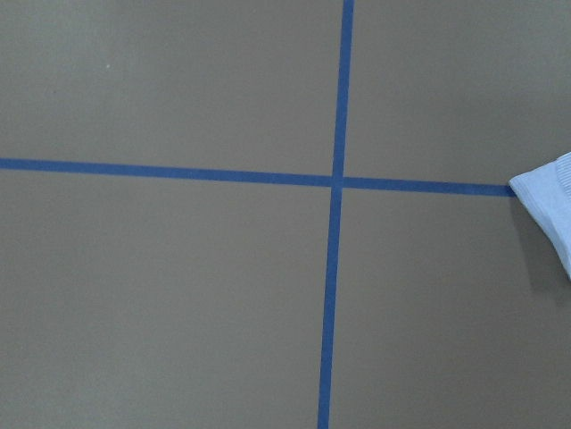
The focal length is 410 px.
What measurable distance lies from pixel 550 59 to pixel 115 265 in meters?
0.448

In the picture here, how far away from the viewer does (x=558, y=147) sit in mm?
375

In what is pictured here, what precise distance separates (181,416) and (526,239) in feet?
1.151

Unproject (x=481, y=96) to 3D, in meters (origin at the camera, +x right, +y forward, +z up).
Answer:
(0.180, 0.382, 0.111)

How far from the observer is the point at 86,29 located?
0.406m

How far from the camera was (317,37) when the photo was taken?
39.3 cm

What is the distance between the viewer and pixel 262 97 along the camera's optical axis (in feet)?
1.288

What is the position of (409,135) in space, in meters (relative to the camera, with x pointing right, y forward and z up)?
(0.114, 0.383, 0.075)

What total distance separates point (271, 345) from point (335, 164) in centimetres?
17.6

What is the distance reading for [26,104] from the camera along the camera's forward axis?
404 mm

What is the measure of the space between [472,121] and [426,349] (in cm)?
21.1

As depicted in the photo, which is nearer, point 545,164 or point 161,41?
point 545,164

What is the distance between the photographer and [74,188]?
39.7 centimetres

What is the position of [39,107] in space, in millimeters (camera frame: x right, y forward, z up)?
(-240, 403, 106)

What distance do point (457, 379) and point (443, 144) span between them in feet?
0.694

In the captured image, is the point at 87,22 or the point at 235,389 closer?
the point at 235,389

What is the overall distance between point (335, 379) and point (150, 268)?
198mm

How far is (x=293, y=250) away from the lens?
38.2 centimetres

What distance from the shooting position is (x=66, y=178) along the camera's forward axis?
1.304 ft

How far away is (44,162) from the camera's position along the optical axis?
15.73 inches
